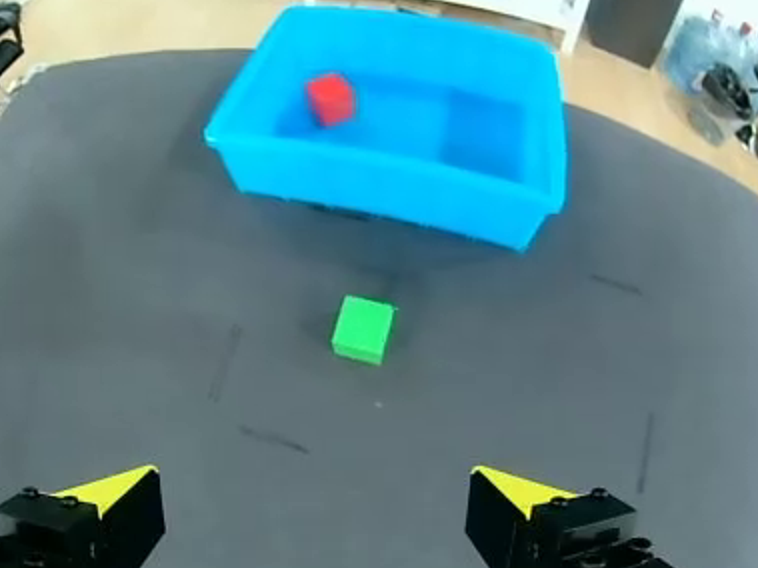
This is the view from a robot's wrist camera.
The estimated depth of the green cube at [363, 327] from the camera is 24 cm.
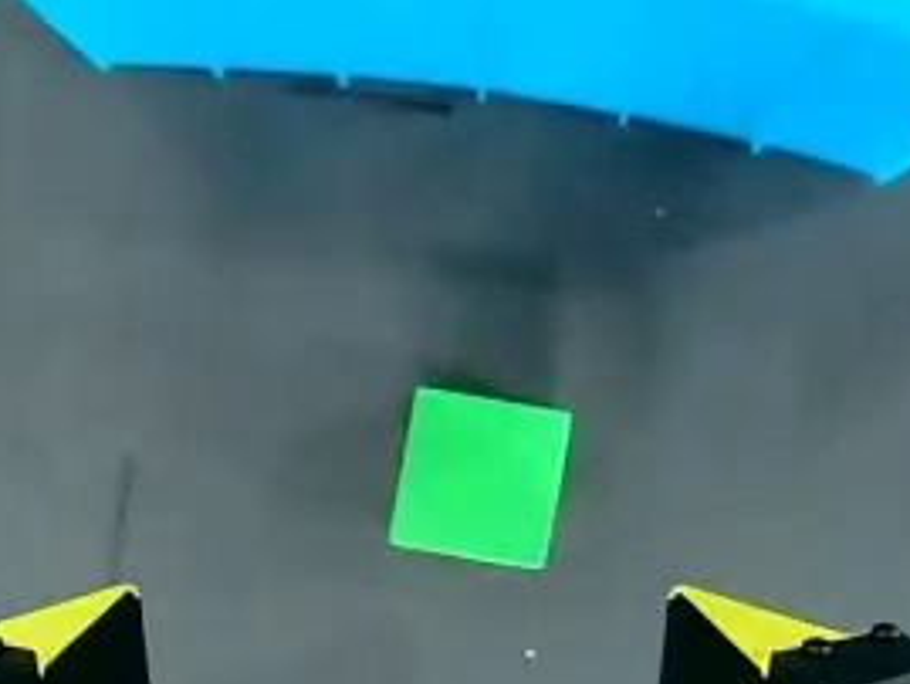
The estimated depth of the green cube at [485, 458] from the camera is 13 cm.
